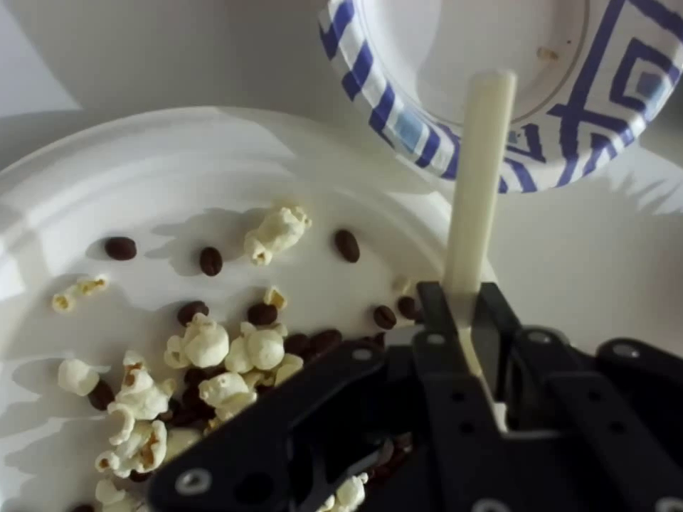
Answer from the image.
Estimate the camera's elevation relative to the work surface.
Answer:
Approximately 197 millimetres
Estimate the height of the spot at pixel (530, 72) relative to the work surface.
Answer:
Approximately 0 millimetres
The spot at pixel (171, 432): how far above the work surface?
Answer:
Approximately 19 millimetres
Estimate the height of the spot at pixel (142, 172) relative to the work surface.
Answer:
Approximately 22 millimetres
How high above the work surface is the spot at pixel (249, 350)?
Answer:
Approximately 18 millimetres
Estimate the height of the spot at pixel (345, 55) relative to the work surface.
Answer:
Approximately 37 millimetres
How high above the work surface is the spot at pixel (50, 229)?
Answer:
Approximately 20 millimetres
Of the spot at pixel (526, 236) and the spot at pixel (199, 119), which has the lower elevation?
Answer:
The spot at pixel (526, 236)
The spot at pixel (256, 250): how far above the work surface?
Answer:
Approximately 18 millimetres
